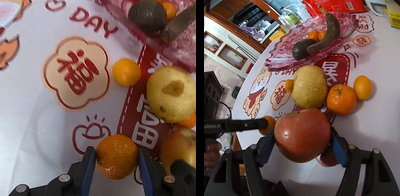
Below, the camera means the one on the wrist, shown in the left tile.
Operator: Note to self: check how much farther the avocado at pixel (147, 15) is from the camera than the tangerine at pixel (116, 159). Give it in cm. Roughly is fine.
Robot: 6 cm.
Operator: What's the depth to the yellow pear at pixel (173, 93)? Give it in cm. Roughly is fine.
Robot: 15 cm.
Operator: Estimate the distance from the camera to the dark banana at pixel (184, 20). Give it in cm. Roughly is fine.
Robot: 21 cm.
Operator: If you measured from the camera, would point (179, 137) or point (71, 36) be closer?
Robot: Point (179, 137).
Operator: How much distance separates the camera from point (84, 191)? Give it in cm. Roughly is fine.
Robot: 7 cm.
